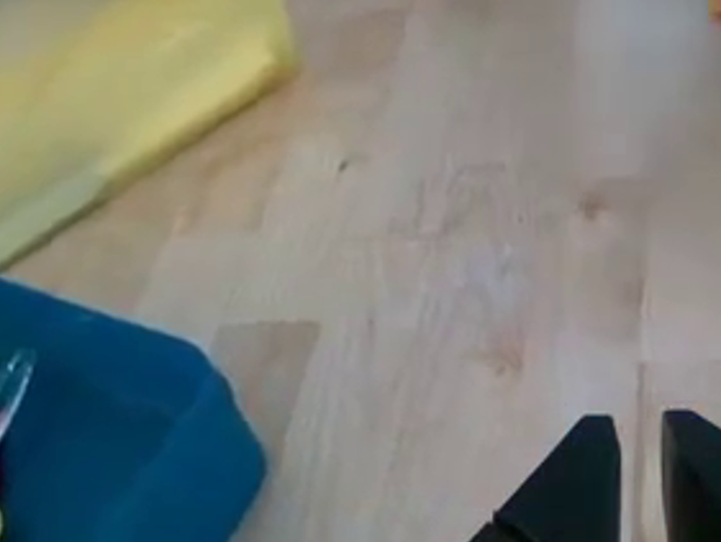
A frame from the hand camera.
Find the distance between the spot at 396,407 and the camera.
Roughly 0.337m
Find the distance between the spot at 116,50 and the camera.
Roughly 0.553m
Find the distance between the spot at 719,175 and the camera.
Roughly 0.347m
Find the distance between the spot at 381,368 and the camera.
Roughly 0.350m
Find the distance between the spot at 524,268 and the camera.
Roughly 0.355m
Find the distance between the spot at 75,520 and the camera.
Roughly 0.357m
